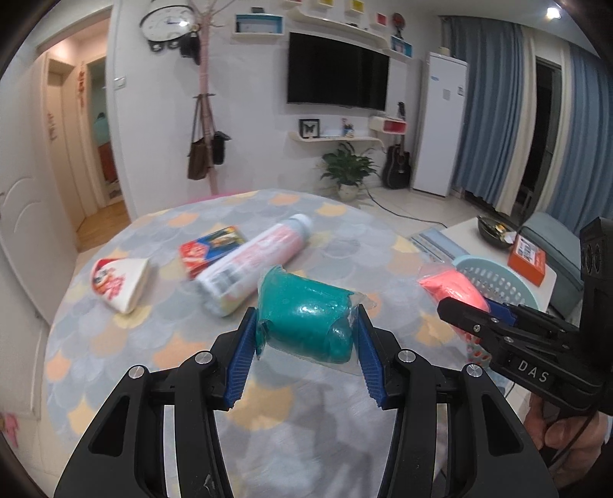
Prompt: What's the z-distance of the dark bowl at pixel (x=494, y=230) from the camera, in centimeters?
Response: 94 centimeters

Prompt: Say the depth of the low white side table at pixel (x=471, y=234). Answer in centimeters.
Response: 99 centimeters

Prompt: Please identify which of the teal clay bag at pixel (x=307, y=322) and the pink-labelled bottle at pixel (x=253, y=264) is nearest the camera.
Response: the teal clay bag

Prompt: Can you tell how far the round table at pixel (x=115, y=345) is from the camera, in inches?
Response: 7 inches

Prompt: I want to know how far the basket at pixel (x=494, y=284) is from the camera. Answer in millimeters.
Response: 434 millimeters

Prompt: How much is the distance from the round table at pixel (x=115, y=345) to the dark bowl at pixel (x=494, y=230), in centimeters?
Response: 143 centimeters

